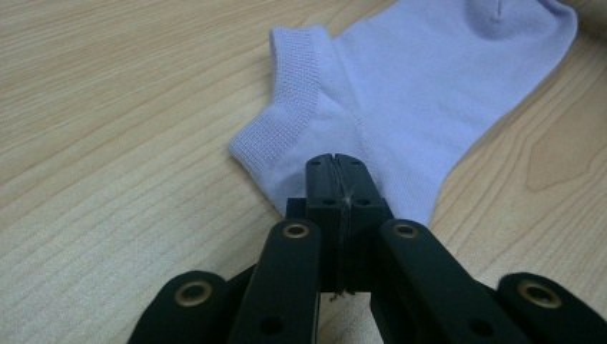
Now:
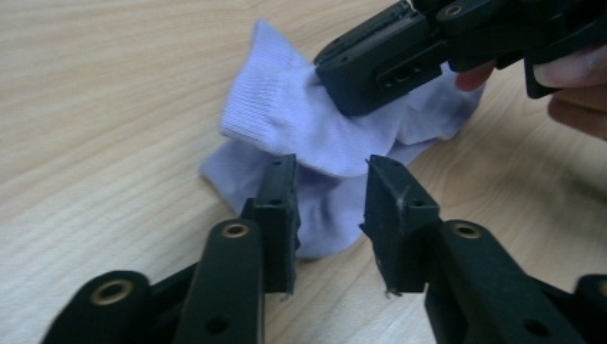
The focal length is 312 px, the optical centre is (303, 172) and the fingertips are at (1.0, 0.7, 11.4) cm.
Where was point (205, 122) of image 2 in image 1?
[229, 99]
